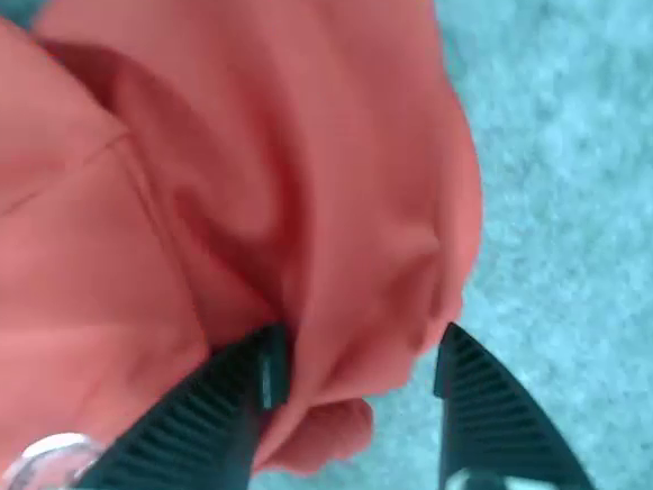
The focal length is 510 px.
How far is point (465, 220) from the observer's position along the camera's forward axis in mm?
134

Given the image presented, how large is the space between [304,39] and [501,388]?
88 millimetres

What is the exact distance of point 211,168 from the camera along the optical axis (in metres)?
0.127

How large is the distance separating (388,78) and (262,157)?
0.118 ft

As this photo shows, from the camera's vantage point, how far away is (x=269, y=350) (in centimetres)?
12.1

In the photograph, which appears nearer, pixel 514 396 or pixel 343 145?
pixel 514 396

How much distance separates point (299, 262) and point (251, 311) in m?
0.019

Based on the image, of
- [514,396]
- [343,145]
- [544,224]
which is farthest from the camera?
[544,224]

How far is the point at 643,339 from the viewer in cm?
16.7

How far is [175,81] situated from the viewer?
0.401 ft

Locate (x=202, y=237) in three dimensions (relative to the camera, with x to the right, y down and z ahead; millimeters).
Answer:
(-32, -2, 130)

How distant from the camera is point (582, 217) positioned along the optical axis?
15.2 centimetres

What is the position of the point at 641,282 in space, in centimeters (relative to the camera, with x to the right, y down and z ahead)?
(9.8, 1.2, 16.0)

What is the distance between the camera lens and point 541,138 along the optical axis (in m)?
0.144

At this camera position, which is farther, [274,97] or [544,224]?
[544,224]

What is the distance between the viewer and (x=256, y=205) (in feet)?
0.422

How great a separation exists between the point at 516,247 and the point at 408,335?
0.156 feet
